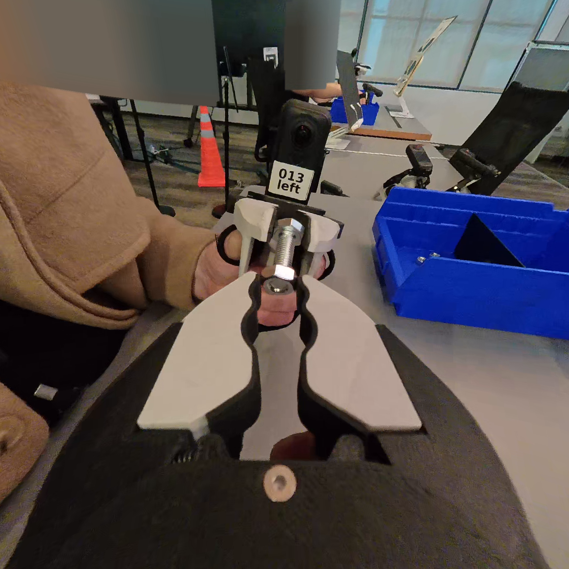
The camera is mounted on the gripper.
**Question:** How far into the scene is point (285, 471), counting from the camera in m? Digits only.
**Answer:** 0.051

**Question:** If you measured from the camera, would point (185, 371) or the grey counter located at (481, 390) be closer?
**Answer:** point (185, 371)

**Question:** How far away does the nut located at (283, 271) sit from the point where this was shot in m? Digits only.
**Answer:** 0.132

